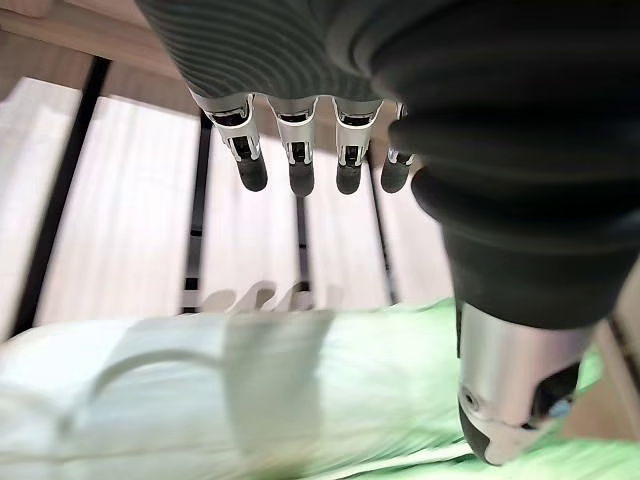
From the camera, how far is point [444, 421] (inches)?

Around 5.3 in.

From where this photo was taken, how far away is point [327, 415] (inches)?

Around 4.9 in.

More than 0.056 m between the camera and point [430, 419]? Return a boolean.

True

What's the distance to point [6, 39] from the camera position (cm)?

Around 19.6 cm.

